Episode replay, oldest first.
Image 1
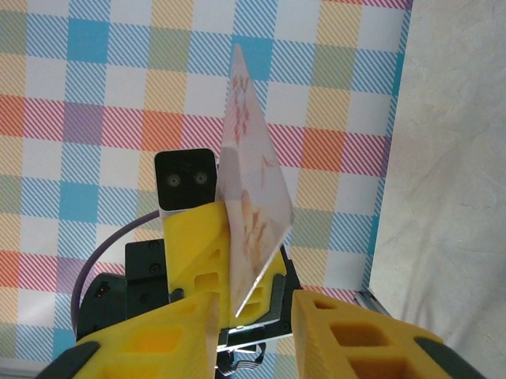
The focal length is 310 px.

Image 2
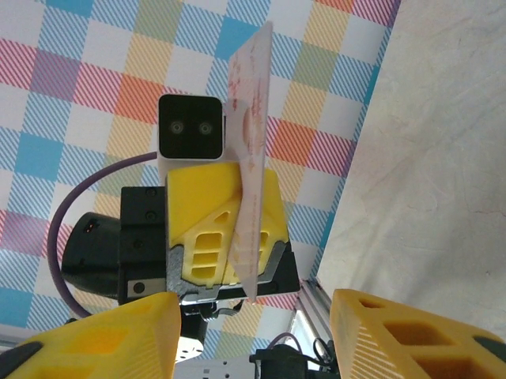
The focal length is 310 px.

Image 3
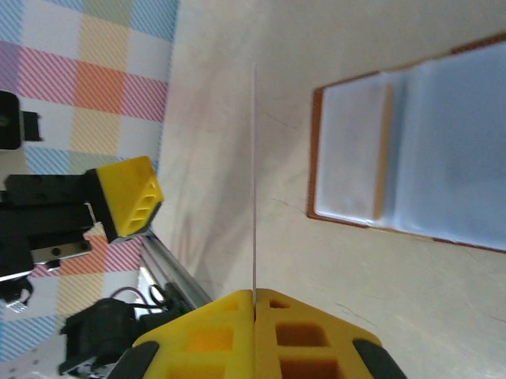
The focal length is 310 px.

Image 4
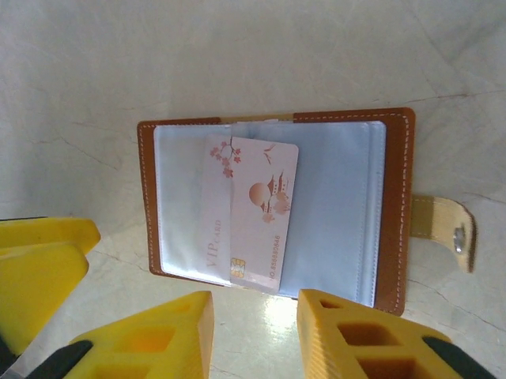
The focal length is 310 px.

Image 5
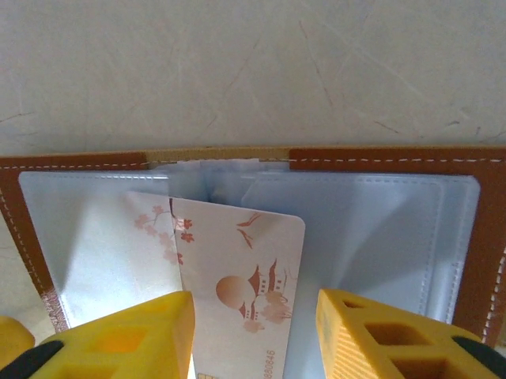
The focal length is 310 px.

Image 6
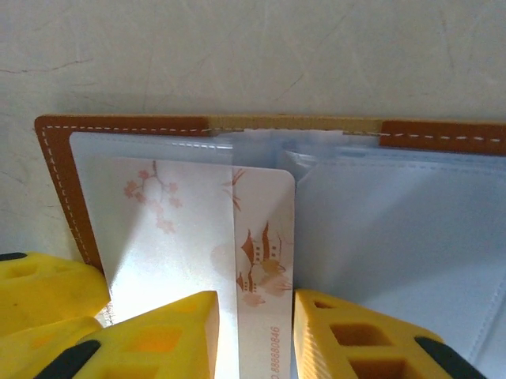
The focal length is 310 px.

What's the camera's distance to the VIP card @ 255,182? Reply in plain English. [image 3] It's about 32.6 cm away.
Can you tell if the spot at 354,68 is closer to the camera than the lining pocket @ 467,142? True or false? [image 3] false
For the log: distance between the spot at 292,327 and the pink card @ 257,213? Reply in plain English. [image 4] It comes to 7.4 cm.
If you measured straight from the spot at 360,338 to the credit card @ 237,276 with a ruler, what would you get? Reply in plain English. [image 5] The distance is about 4.1 cm.
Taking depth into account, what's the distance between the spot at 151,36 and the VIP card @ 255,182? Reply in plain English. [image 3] 50.8 cm
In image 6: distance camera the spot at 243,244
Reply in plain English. Close to 8.7 cm.
